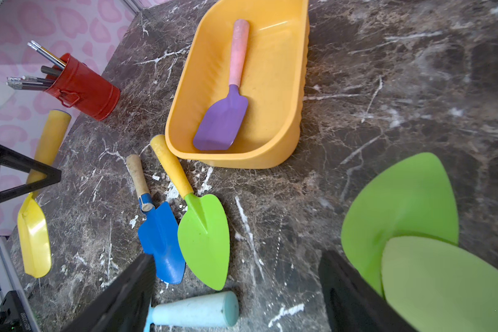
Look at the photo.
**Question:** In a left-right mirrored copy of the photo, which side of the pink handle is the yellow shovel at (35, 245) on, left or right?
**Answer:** Right

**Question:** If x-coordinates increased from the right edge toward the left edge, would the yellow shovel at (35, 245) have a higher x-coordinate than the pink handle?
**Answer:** Yes

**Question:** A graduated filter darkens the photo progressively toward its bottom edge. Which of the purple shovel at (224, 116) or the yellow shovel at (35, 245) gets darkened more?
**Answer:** The yellow shovel

